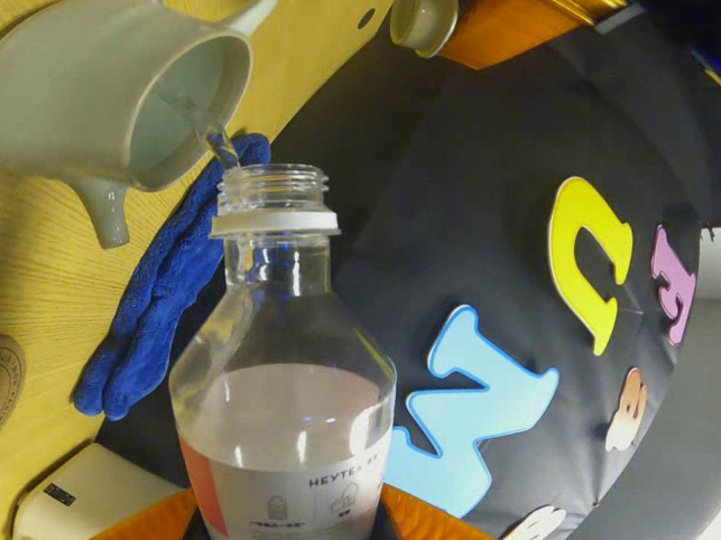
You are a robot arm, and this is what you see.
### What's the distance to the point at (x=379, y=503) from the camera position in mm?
105

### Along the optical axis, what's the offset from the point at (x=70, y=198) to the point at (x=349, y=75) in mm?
392

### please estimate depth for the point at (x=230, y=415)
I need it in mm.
68

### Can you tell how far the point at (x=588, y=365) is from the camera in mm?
587

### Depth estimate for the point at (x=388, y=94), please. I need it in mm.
536

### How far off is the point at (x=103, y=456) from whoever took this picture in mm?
272

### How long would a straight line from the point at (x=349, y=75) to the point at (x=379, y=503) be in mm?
635

